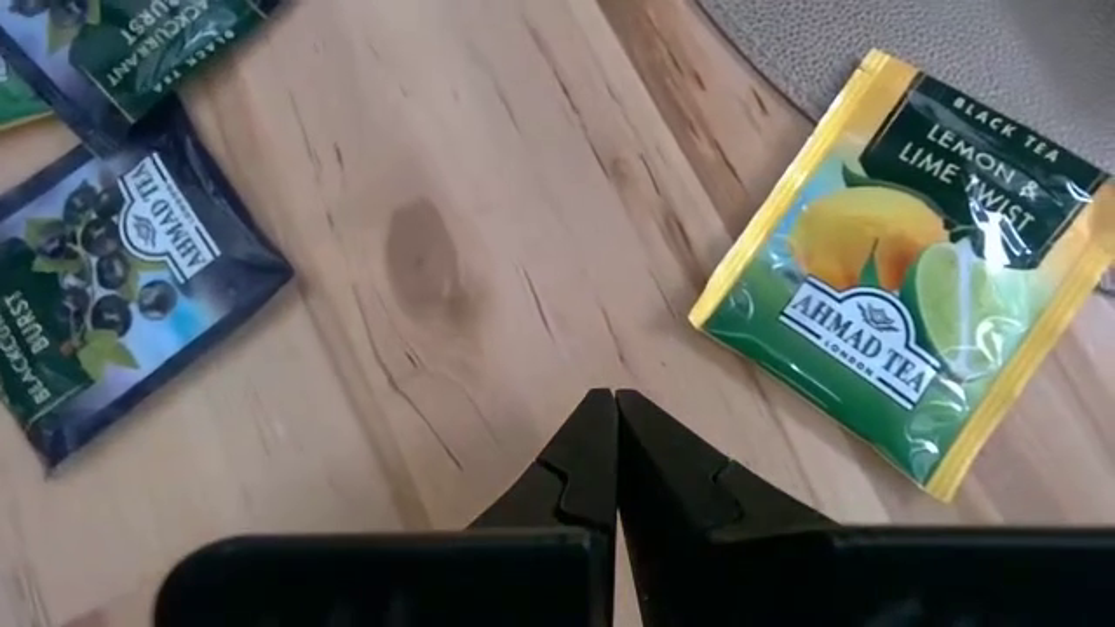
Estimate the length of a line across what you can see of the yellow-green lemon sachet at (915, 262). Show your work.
Physical span ≈ 7.3 cm
Endpoints: (819, 405), (1011, 121)
Span in pixels = sqrt((1011 - 819)^2 + (405 - 121)^2) = 343 px
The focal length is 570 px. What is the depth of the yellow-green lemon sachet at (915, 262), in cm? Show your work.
Depth = focal length * physical span / span in pixels = 570 * 7.3 / 343 = 12.1 cm
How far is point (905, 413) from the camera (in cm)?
11.4
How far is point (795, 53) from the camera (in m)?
0.129
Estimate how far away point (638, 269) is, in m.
0.125
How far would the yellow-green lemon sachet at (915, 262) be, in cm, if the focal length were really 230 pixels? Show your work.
Depth = focal length * physical span / span in pixels = 230 * 7.3 / 343 = 4.9 cm
